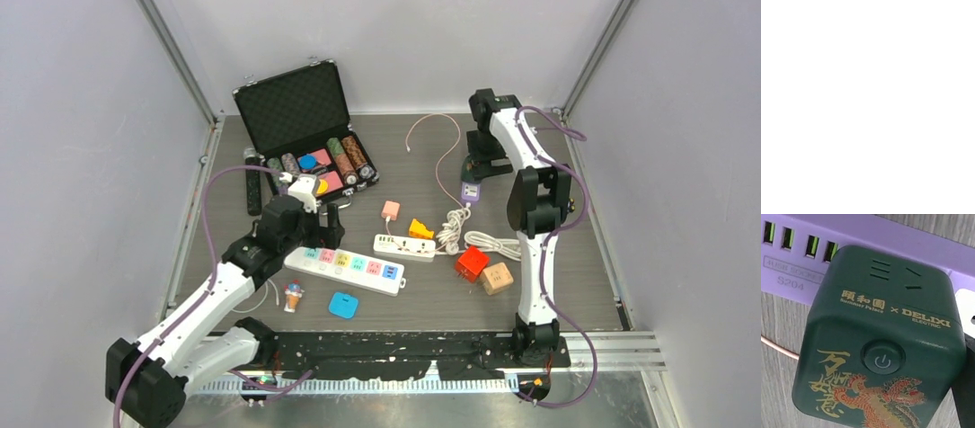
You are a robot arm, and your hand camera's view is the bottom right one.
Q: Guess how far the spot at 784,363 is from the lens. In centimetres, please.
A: approximately 26.5 cm
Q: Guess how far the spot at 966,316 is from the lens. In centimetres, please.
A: approximately 17.3 cm
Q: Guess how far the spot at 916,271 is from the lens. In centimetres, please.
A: approximately 14.7 cm
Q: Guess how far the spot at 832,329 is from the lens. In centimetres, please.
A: approximately 11.3 cm
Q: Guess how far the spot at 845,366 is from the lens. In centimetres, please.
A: approximately 12.2 cm
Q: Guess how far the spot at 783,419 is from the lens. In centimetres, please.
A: approximately 31.9 cm
